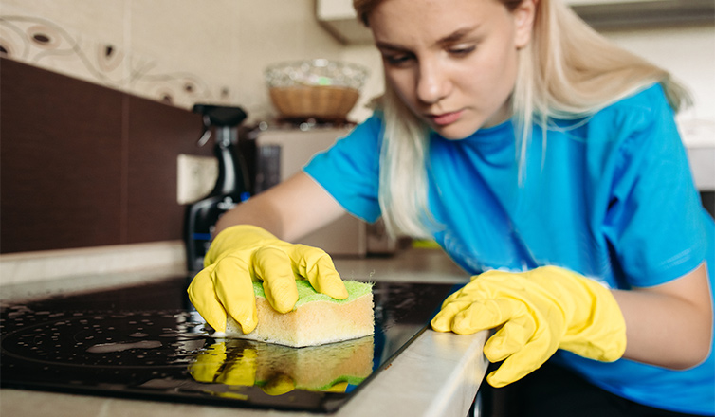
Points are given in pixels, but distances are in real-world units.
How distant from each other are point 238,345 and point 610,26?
2.00 meters

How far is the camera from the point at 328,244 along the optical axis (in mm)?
1610

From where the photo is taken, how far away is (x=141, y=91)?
1.24 metres

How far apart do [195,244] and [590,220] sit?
0.85 metres

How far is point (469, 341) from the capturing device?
542 millimetres

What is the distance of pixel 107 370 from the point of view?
1.35 feet

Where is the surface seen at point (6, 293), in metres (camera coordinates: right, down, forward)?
(-0.52, 0.13, 0.83)

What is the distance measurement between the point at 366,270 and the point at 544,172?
1.56 ft

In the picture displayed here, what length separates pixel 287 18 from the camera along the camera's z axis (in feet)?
6.64

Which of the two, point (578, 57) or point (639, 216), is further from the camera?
point (578, 57)

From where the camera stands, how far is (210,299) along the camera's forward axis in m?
0.58

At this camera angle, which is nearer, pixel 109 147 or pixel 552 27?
pixel 552 27

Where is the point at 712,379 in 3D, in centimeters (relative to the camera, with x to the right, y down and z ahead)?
(59, 28, 93)

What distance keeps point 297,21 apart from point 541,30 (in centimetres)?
134

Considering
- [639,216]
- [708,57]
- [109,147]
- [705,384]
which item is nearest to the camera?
[639,216]

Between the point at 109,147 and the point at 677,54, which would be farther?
the point at 677,54

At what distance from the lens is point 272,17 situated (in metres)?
1.91

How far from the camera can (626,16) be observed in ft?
6.37

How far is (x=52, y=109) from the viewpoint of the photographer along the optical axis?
1017 millimetres

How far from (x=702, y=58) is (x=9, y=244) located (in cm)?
223

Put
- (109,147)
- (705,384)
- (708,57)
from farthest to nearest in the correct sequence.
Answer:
(708,57)
(109,147)
(705,384)

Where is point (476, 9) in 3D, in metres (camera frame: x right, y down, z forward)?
(0.17, -0.28, 0.80)

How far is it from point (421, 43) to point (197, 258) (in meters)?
0.76
